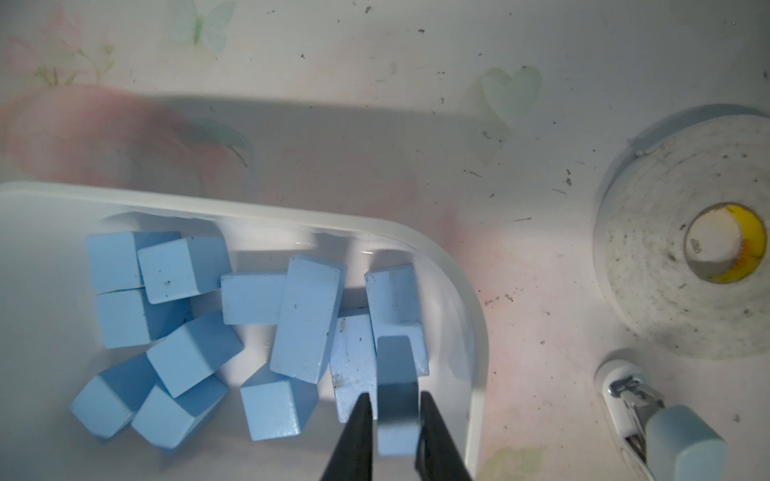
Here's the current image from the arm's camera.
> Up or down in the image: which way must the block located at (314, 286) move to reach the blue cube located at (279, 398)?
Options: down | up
down
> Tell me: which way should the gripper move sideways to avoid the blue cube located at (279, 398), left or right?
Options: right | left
right
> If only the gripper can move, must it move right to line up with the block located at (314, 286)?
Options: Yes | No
No
